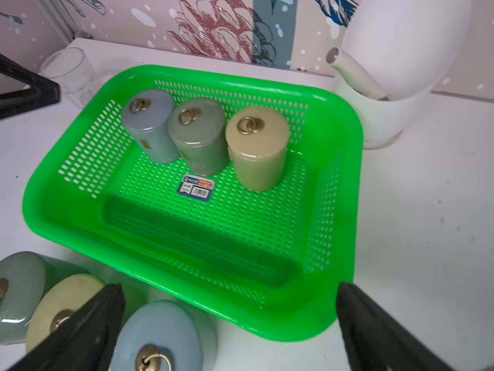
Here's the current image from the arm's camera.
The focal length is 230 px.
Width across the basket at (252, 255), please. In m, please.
0.268 m
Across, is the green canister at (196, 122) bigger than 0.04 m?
yes
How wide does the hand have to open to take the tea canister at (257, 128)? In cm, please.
7.1 cm
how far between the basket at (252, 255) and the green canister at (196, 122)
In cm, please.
17.9 cm
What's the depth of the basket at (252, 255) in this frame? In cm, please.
30.3 cm
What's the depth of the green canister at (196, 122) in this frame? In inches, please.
12.0 in
